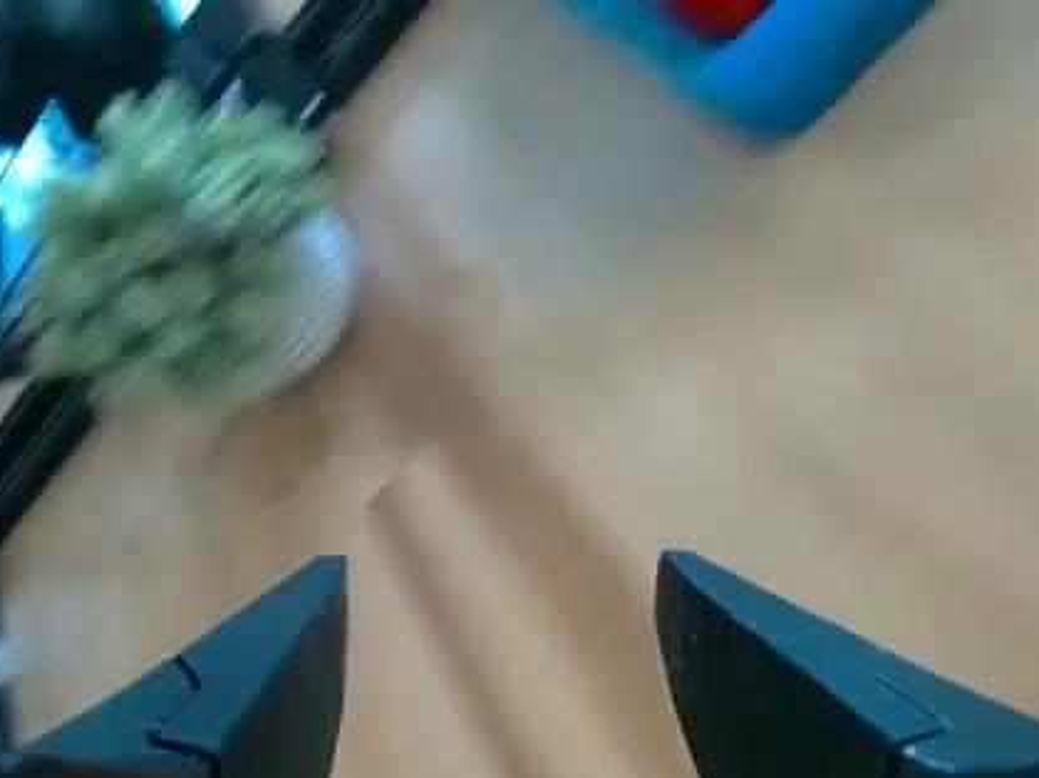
Measured across, the green plant ball near x=184, y=236 comes to eleven centimetres.
